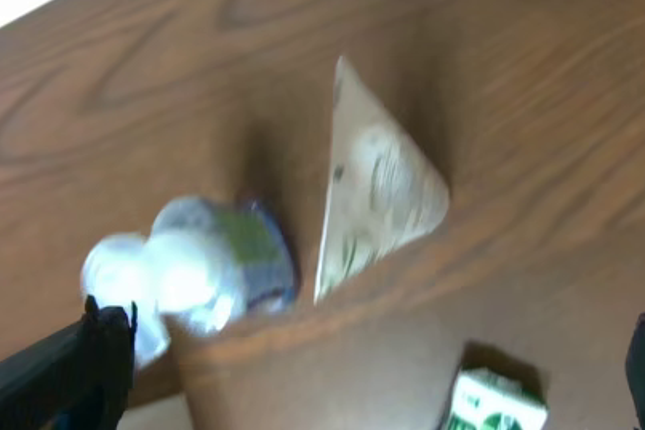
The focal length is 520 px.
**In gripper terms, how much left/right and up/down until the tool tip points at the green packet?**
Aiming the tool tip at the green packet without moving forward requires 7.0 cm to the right and 20.0 cm down.

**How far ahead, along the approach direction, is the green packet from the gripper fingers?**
The green packet lies ahead of the gripper tips, along the gripper axis, by 14.9 cm.

